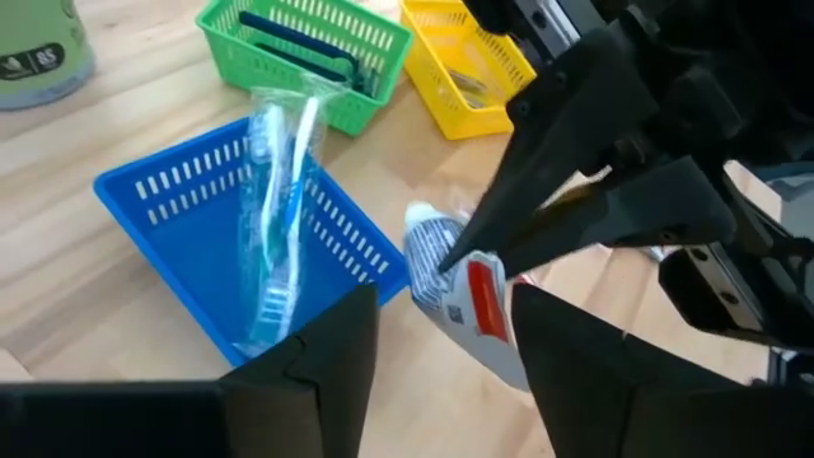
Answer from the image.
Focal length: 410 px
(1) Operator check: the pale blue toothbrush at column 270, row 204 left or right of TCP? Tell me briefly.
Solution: Hmm, left.
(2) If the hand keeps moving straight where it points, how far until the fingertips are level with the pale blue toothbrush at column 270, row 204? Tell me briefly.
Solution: Around 14.9 cm to go.
